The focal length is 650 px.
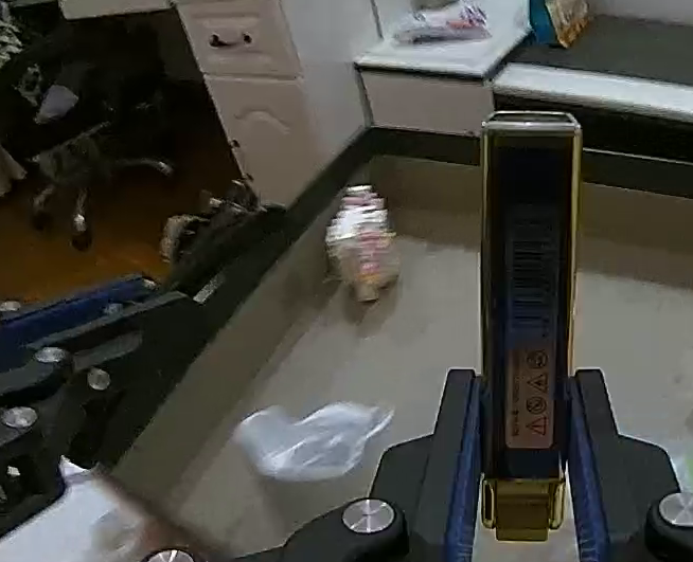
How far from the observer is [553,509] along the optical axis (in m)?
0.11

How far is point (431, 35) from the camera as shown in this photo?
1.22m

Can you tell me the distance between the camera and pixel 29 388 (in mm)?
129

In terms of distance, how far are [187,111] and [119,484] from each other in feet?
7.55

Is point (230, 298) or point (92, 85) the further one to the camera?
point (92, 85)

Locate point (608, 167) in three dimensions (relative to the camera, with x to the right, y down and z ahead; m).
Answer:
(0.123, -0.054, 0.289)

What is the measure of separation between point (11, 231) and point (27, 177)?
0.37 metres

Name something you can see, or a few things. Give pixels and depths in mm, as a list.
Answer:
- bag (315, 439): 233 mm
- toy (362, 243): 315 mm

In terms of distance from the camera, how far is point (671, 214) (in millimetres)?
283

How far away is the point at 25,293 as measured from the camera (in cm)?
182.1

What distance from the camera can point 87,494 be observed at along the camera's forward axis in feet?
0.97

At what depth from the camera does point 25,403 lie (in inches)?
5.07

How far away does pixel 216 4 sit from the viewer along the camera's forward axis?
45.97 inches

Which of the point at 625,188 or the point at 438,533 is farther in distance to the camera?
the point at 625,188

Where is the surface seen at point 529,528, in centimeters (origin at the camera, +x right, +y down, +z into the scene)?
(3.3, 4.8, 11.6)

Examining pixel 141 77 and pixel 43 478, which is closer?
pixel 43 478

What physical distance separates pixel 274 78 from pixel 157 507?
1.11m

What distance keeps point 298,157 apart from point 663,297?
3.709 feet
